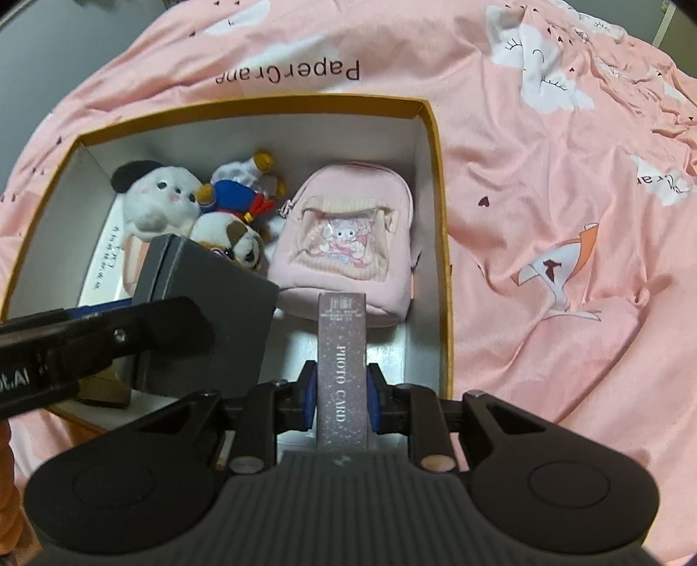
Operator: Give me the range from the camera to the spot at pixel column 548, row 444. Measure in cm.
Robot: 5.6 centimetres
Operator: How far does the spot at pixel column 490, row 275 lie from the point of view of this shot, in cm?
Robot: 22.8 centimetres
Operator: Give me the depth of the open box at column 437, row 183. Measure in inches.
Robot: 6.2 inches
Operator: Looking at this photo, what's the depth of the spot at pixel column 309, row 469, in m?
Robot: 0.053 metres
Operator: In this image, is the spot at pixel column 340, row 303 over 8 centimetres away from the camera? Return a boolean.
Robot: true
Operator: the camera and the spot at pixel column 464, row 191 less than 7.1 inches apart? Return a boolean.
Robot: false
